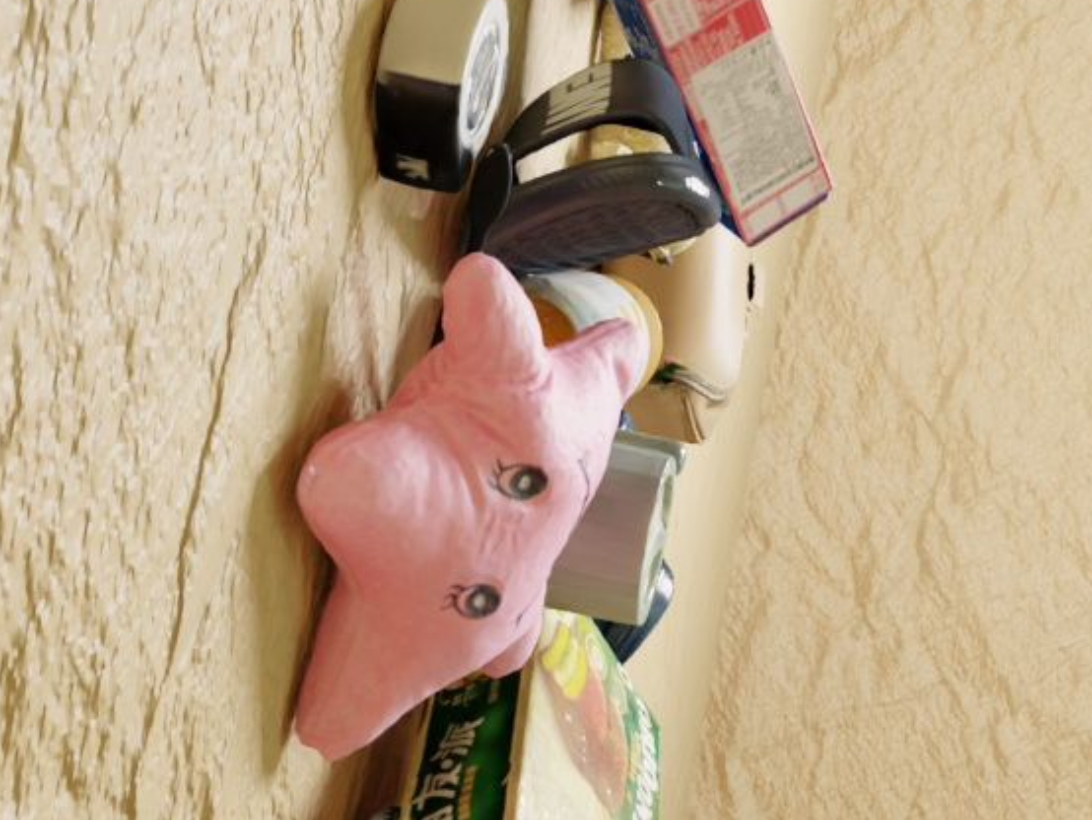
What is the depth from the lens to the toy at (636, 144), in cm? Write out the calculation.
Edge pixels: (601, 6), (689, 248)
Actual size parallel to the image plane ≈ 14.5 cm
Size in the image = √((689 - 601)² + (248 - 6)²) = 258 px
Focal length ≈ 1810 px
Depth = focal length · actual size / size in the image = 1810 · 14.5 / 258 = 101.7 cm
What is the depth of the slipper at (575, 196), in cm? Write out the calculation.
Edge pixels: (461, 247), (709, 172)
Actual size parallel to the image plane ≈ 11.6 cm
Size in the image = √((709 - 461)² + (247 - 172)²) = 259 px
Depth = focal length · actual size / size in the image = 1810 · 11.6 / 259 = 81.1 cm
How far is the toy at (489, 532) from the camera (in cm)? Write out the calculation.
Edge pixels: (521, 284), (332, 760)
Actual size parallel to the image plane ≈ 18.7 cm
Size in the image = √((521 - 332)² + (760 - 284)²) = 512 px
Depth = focal length · actual size / size in the image = 1810 · 18.7 / 512 = 66.1 cm
